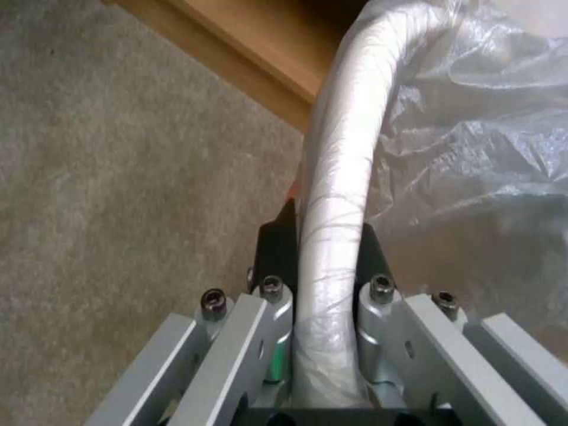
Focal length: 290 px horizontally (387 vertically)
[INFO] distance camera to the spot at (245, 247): 381 millimetres.
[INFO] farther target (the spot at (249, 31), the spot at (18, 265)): The spot at (249, 31).
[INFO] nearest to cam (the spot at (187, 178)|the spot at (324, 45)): The spot at (187, 178).
